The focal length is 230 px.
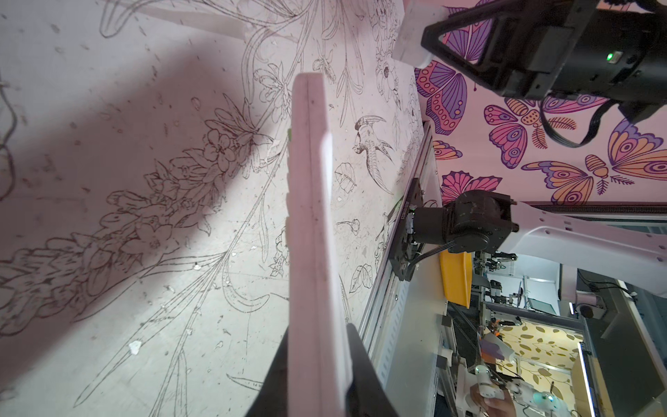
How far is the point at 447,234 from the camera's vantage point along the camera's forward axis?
387 millimetres

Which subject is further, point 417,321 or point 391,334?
point 417,321

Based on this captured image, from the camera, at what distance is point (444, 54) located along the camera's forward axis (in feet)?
0.72

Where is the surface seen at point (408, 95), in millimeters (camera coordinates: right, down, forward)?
(177, -204, 471)

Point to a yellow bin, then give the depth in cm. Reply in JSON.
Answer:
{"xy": [456, 281], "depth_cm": 69.9}

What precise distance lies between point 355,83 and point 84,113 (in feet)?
0.85

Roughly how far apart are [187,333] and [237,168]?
95mm

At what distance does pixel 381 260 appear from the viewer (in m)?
0.36

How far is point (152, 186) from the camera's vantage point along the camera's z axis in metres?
0.12

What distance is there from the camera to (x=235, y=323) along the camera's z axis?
0.510 feet

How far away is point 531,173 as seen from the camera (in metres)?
0.58

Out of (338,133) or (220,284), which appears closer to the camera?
(220,284)

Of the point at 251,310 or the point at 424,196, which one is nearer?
the point at 251,310

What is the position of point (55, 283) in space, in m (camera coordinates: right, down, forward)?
(-0.103, 0.029, 0.091)

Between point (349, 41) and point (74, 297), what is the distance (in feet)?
1.03

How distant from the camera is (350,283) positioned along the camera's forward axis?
0.28 metres

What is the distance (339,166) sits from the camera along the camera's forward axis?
259 mm

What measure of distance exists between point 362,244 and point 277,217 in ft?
0.50
